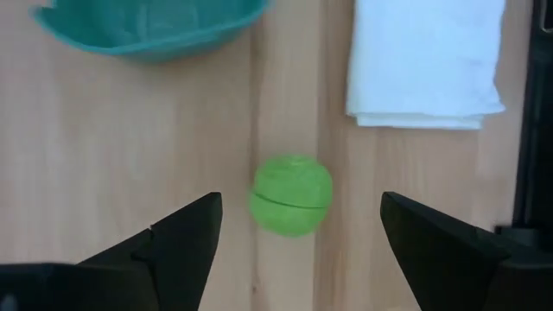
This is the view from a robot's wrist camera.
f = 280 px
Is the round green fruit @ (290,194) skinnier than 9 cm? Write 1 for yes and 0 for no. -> 1
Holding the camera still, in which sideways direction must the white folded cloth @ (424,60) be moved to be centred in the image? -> Left.
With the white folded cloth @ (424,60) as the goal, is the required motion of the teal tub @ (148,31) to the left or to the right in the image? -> Right.
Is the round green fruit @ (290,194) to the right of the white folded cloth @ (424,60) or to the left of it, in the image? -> Left.
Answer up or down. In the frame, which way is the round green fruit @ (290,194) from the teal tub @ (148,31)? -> Down.
